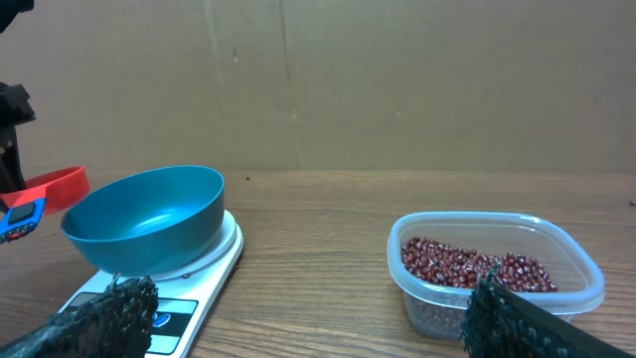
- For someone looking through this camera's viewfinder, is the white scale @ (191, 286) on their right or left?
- left
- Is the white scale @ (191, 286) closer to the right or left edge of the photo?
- left
